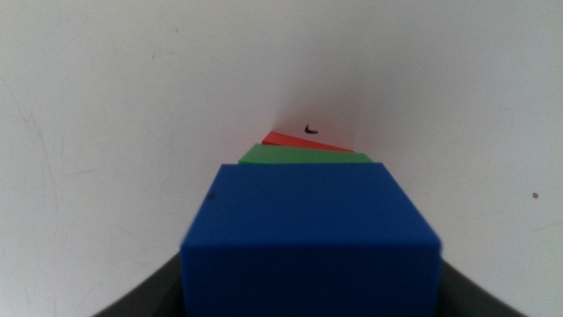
> Please tell me how far I should go up or down in the tool frame to center on the blue cube. No need to be exact. Don't use digits.
three centimetres up
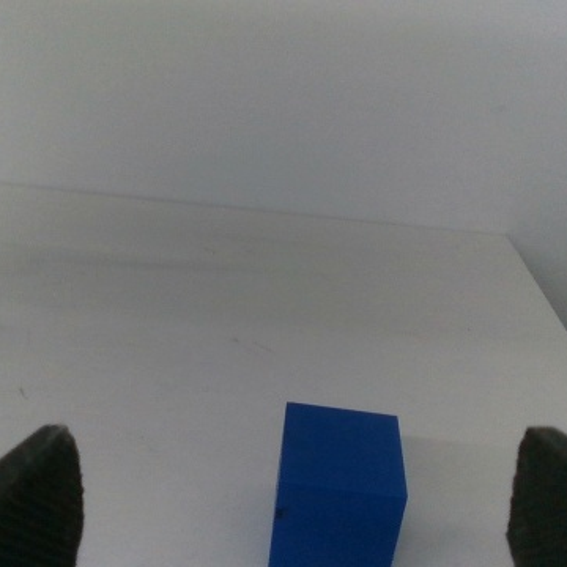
> Please tell me how far I should go up or down in the tool frame to center on the small dark blue cube. No need to be exact. Don't use digits.
nine centimetres down
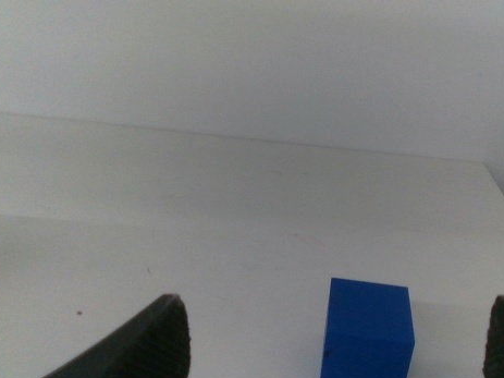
> Please tell me how far I should go up or down in the tool frame to center on the blue cube at (x=368, y=336). No need to be exact. Don't use digits.
nine centimetres down
